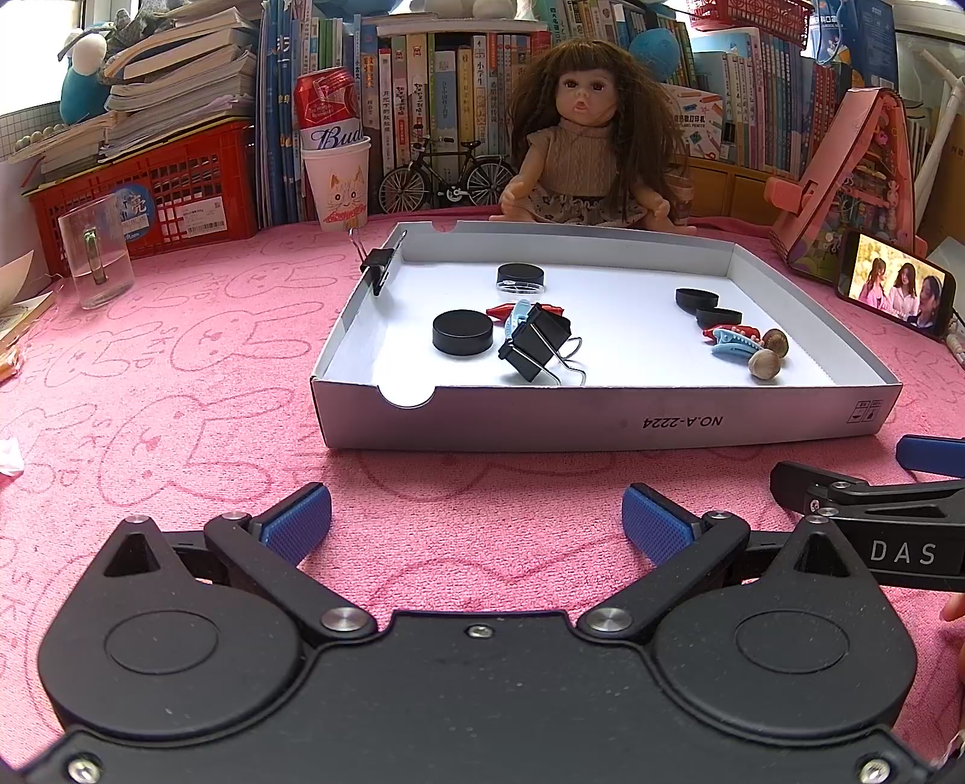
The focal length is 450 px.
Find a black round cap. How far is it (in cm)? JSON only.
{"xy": [462, 332], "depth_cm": 23.7}
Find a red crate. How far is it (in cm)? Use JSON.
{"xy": [145, 187], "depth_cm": 41.0}
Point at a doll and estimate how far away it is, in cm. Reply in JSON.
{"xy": [582, 157], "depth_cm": 42.9}
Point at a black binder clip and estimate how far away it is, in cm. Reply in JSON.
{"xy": [537, 349], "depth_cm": 21.1}
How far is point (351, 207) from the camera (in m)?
0.448
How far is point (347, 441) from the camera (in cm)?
17.5
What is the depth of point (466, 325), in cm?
24.2
